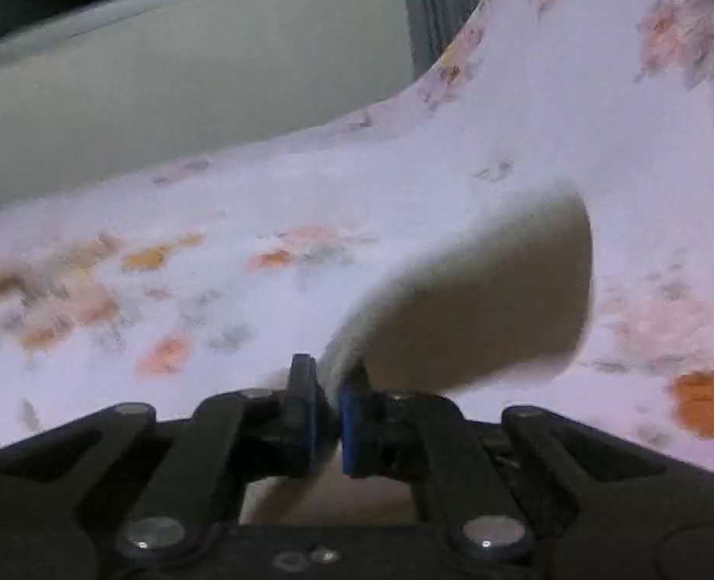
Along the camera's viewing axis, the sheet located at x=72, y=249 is 2.7ft out.
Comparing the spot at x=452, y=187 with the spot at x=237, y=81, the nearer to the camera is the spot at x=452, y=187.
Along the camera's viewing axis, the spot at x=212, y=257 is 2.2ft out.
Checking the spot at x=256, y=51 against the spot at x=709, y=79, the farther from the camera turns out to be the spot at x=256, y=51.
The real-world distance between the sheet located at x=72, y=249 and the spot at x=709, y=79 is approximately 2.9ft.
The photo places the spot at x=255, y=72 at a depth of 6.1ft.
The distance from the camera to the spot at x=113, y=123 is 6.1ft.
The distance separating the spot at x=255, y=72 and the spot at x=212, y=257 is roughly 4.5ft.
